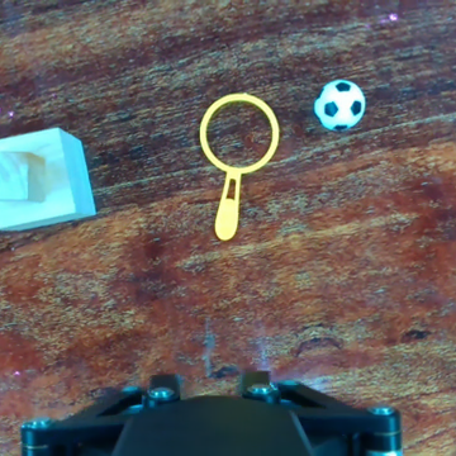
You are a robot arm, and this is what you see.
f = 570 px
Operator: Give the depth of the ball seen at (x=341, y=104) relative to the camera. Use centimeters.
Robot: 38.9
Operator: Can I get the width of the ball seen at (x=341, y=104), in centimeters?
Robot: 3.2
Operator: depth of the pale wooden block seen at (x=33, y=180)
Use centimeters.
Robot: 35.1
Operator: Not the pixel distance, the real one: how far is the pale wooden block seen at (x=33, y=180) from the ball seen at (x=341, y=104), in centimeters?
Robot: 20.8
